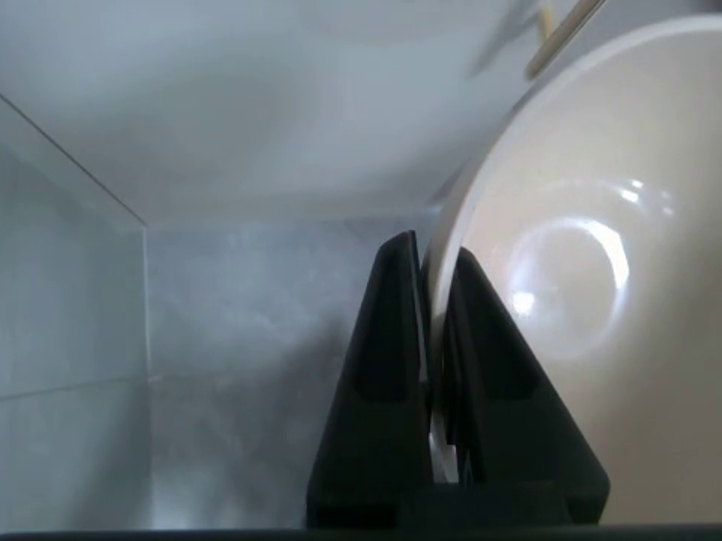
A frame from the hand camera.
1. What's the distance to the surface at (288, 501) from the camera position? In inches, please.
30.6 in
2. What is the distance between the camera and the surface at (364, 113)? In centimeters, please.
42.6 cm
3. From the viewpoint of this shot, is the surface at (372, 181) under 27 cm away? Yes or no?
no
